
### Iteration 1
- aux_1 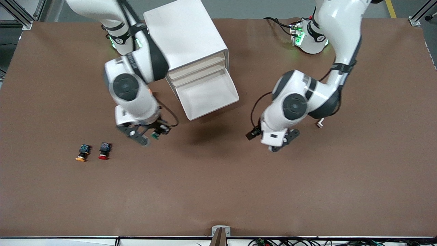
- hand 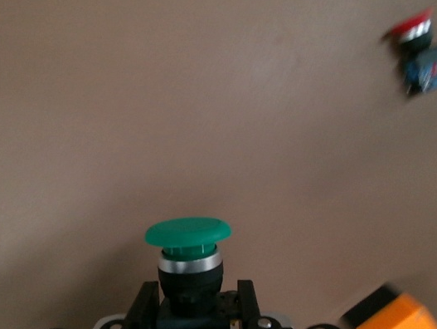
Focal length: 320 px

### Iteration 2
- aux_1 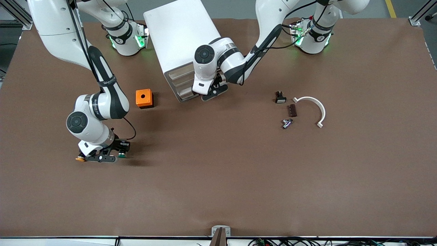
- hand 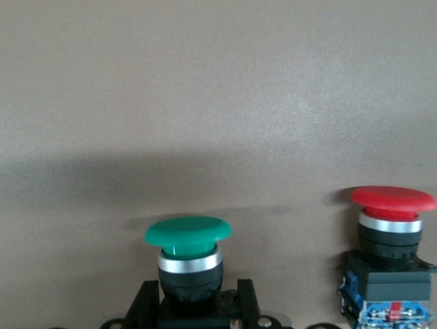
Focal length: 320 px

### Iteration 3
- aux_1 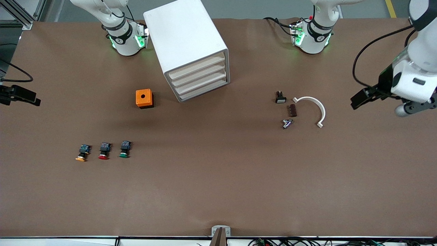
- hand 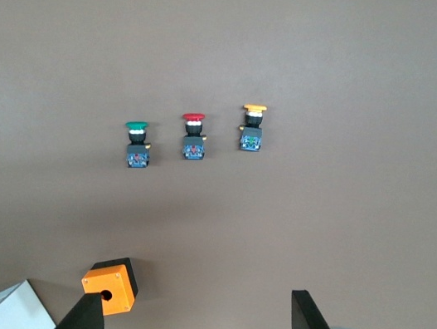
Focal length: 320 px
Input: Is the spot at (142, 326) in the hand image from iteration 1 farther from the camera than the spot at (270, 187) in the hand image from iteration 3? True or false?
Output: false
